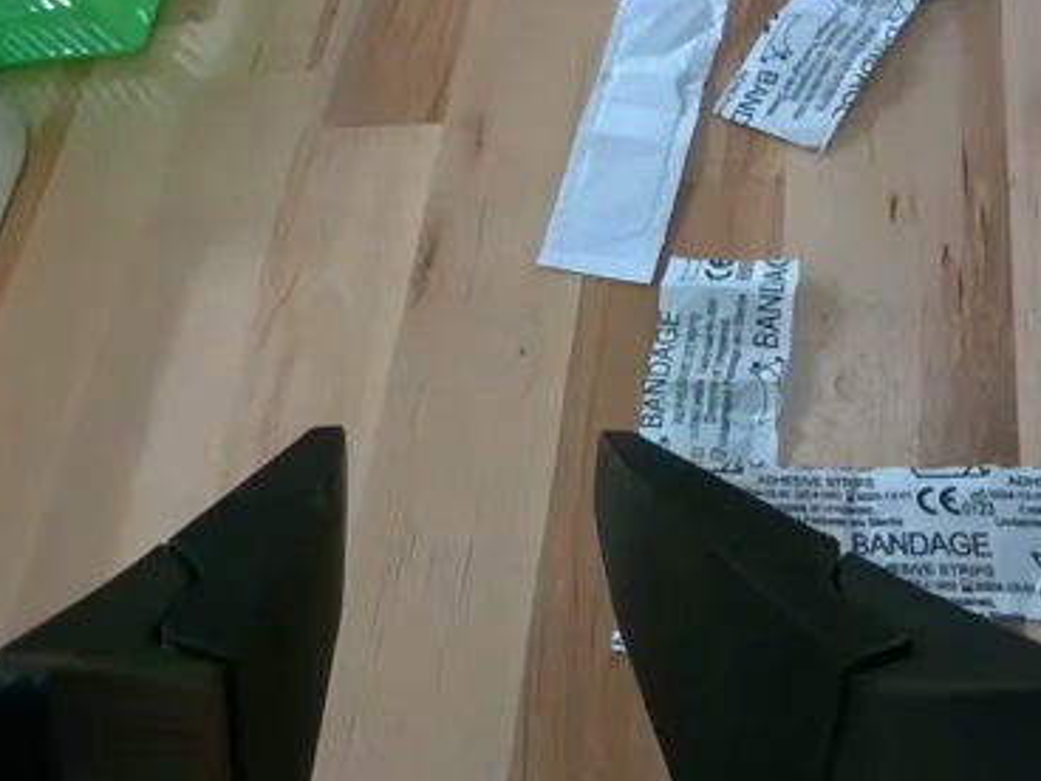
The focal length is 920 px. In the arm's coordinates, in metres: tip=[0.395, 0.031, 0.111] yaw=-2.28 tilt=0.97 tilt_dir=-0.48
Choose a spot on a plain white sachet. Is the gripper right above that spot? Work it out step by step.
Plain white sachet: pixel (635, 157)
Where the gripper would land: (592, 669)
Error right in the picture ~ 0.027 m
Error up in the picture ~ 0.116 m
Picture right, in the arm's axes = (cos(yaw), sin(yaw)) = (cos(-2.28), sin(-2.28)) = (-0.651, -0.759)
Picture up, in the arm's axes = (-sin(yaw), cos(yaw)) = (0.759, -0.651)
Move = error right * picture right + error up * picture up = 0.027 * (-0.651, -0.759) + 0.116 * (0.759, -0.651) = (0.070, -0.096) m
Goal = tip + move = (0.395, 0.031) + (0.070, -0.096) = (0.465, -0.065) m
Length of the move = sqrt(0.070**2 + (-0.096)**2) = 0.119 m
Lined up (within 0.02 m)? 0.119 >= 0.02, so no
